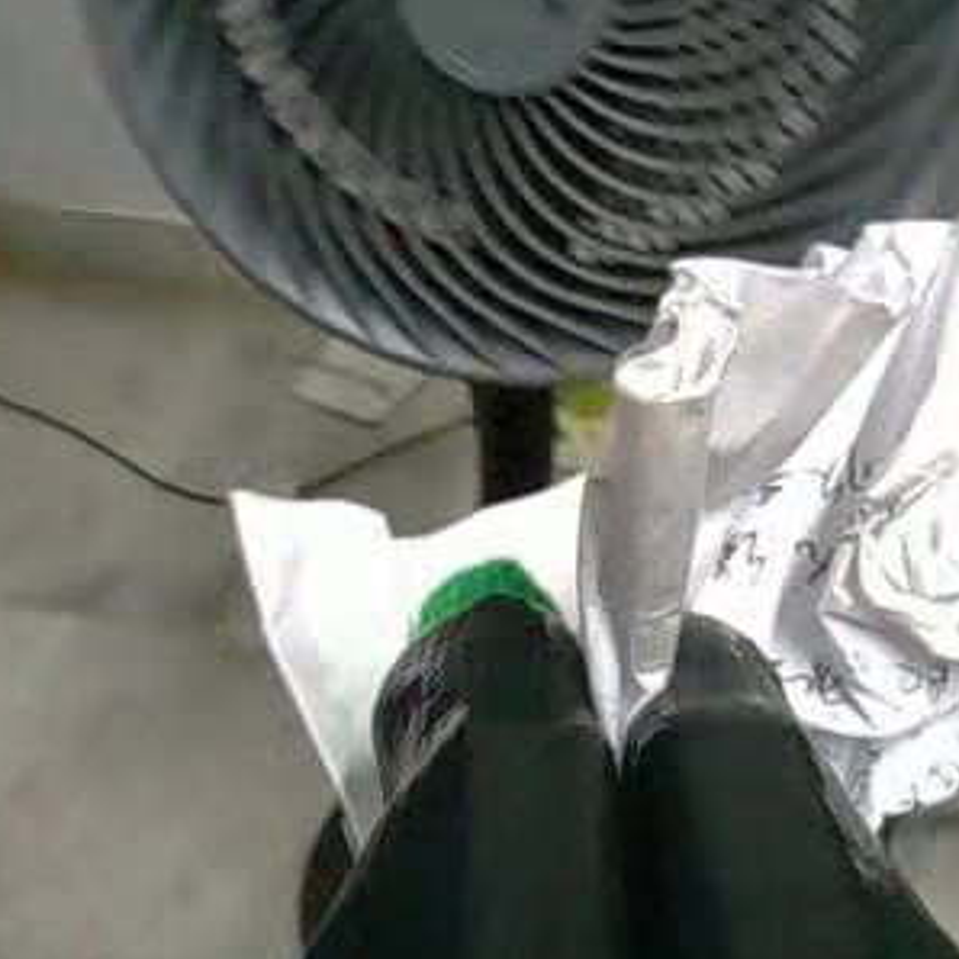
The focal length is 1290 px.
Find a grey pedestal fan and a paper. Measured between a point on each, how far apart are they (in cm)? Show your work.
Grey pedestal fan: at (455, 82), depth: about 39.1 cm
Paper: at (841, 474), depth: about 10.5 cm
Difference across the image: about 15.3 cm
Depth difference = 39.1 - 10.5 = 28.6 cm
Straight-line distance = sqrt(difference across the image^2 + depth difference^2) = sqrt(15.3^2 + 28.6^2) = 32.4 cm
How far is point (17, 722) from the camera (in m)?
0.995
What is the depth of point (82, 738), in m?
0.987
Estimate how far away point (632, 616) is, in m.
0.083
